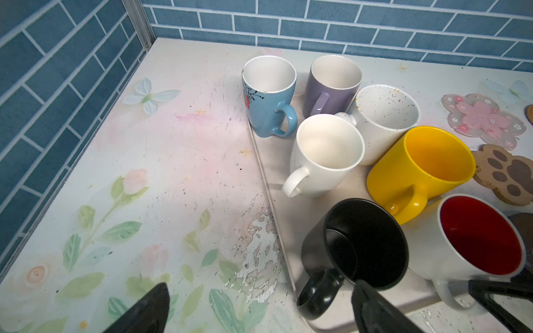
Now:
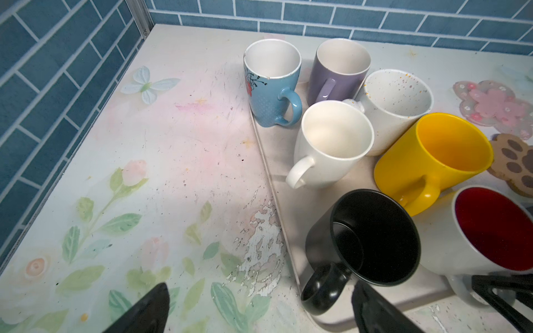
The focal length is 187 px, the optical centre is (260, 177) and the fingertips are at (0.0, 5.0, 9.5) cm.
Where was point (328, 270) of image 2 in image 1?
[322, 276]
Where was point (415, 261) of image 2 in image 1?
[404, 266]
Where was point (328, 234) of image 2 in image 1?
[322, 241]
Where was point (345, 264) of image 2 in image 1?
[338, 270]
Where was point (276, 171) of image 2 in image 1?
[273, 180]
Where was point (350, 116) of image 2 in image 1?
[342, 129]
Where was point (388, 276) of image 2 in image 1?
[380, 281]
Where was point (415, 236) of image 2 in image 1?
[403, 243]
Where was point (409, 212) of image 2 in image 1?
[398, 220]
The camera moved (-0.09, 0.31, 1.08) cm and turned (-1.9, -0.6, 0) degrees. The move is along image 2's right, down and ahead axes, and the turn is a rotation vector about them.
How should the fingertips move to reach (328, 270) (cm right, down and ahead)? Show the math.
In image 1: (322, 276)
Lens distortion: small
Without the rotation = (322, 276) rotated by (1.9, 0.6, 0) degrees = (323, 269)
Disparity in x = 323 - 328 = -5 px, too small to triangulate
Depth by eye ≈ 17.6 cm
Right of the camera ≈ 6.4 cm
Down from the camera ≈ 8.2 cm
From the fingertips = (right, down, depth) - fingertips = (6.4, 8.2, 17.6) - (0.0, 5.0, 9.5) = (6.4, 3.2, 8.1) cm
If I closed now, would that point be between the fingertips? no
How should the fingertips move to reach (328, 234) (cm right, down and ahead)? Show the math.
In image 1: (322, 241)
Lens distortion: small
Without the rotation = (322, 241) rotated by (1.9, 0.6, 0) degrees = (324, 234)
Disparity in x = 324 - 328 = -4 px, too small to triangulate
Depth by eye ≈ 17.4 cm
Right of the camera ≈ 6.3 cm
Down from the camera ≈ 5.0 cm
From the fingertips = (right, down, depth) - fingertips = (6.3, 5.0, 17.4) - (0.0, 5.0, 9.5) = (6.3, 0.0, 7.9) cm
If I closed now, would that point be between the fingertips? no
